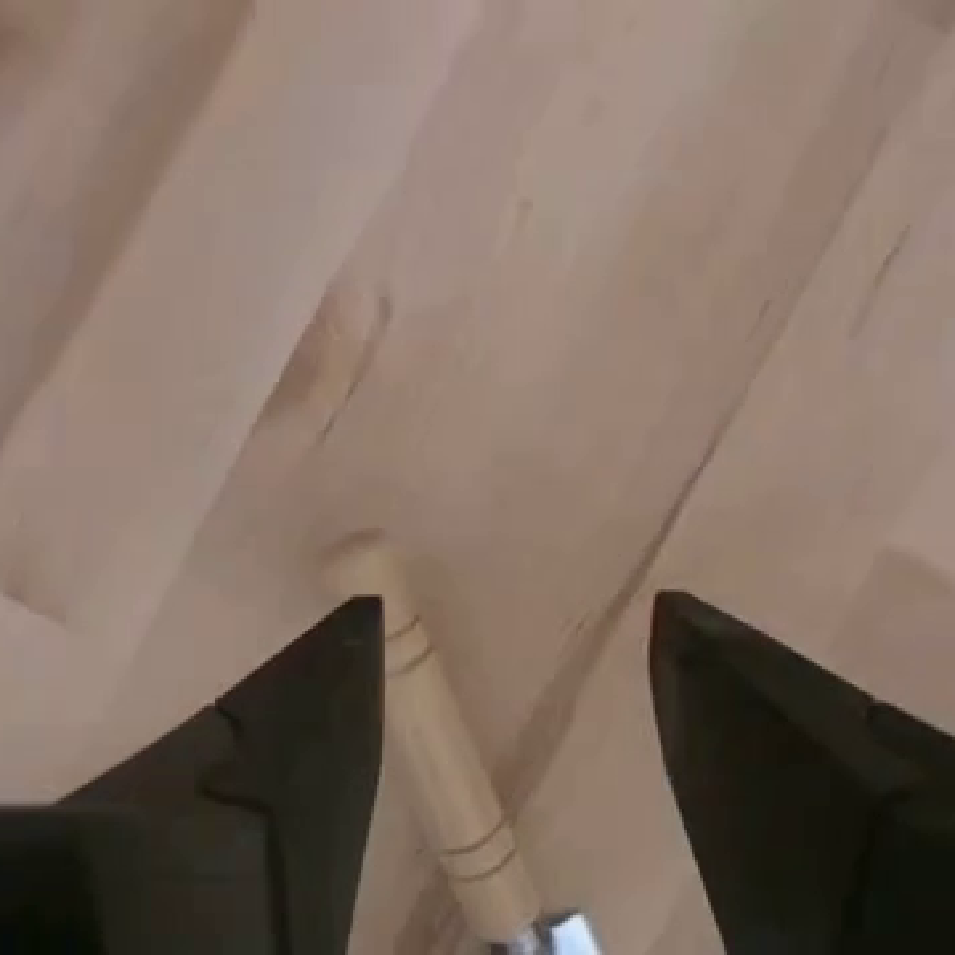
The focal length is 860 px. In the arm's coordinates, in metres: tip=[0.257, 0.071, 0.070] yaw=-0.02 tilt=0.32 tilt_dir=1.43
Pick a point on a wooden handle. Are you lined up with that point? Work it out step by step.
Wooden handle: at (468, 834)
Going straight down, the gripper lands at: (473, 551)
Offset right in the picture ≈ -0.001 m
Offset up in the picture ≈ -0.060 m
Picture right, in the arm's axes = (cos(yaw), sin(yaw)) = (cos(-0.02), sin(-0.02)) = (1.000, -0.020)
Picture up, in the arm's axes = (-sin(yaw), cos(yaw)) = (0.020, 1.000)
Move = offset right × picture right + offset up × picture up = -0.001 × (1.000, -0.020) + (-0.060) × (0.020, 1.000) = (-0.002, -0.060) m
New position = tip + move = (0.257, 0.071) + (-0.002, -0.060) = (0.255, 0.011) m
Length of the move = √((-0.002)² + (-0.060)²) = 0.060 m
Lined up (within 0.02 m)? 0.060 ≥ 0.02, so no
